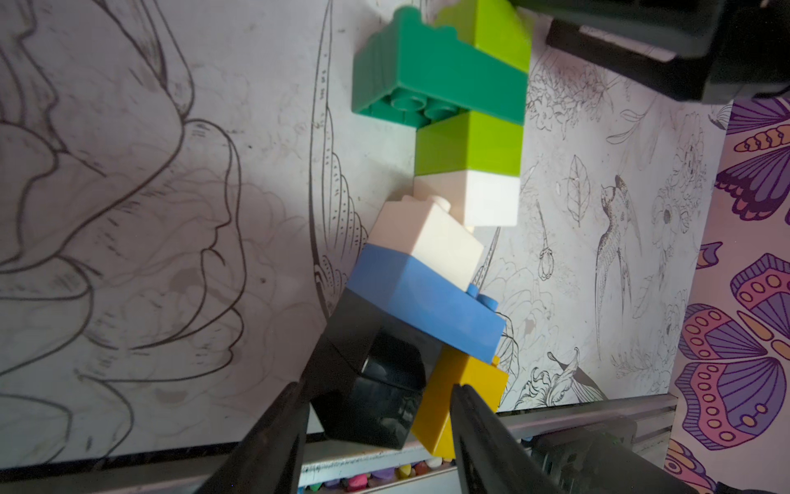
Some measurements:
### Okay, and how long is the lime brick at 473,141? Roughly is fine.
~43 mm

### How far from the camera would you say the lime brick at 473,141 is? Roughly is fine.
~101 mm

